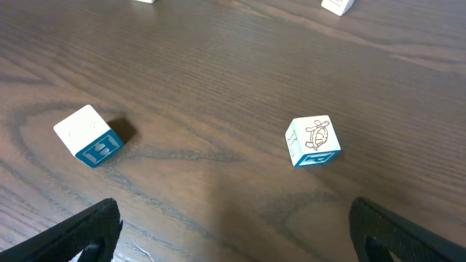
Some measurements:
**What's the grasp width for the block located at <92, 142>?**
3.0cm

